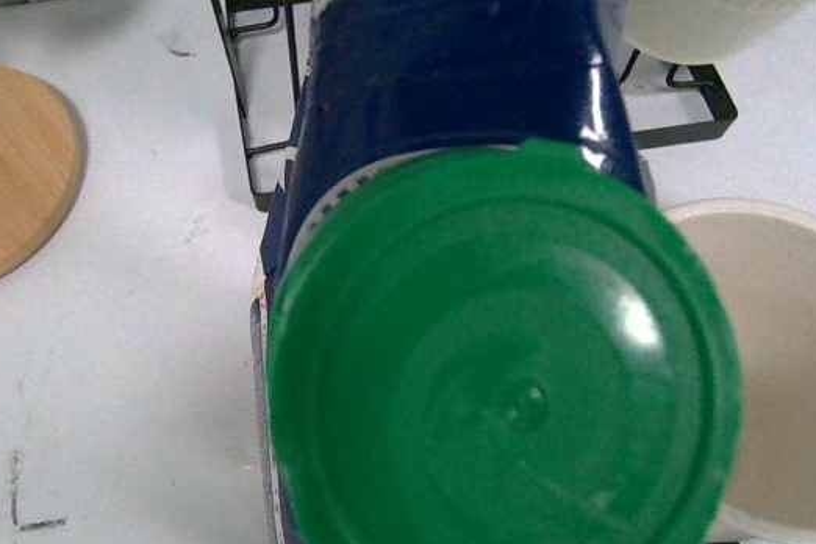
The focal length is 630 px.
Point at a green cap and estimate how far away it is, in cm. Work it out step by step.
Position in the image: (508, 424)
Endpoints: (269, 406), (738, 406)
Size in pixels = 738 - 269 = 469 px
Actual size: about 4.2 cm
Distance = focal length * actual size / size in pixels = 630 * 4.2 / 469 = 5.6 cm
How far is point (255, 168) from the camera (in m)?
0.28
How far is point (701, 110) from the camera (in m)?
0.30
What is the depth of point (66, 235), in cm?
27.6
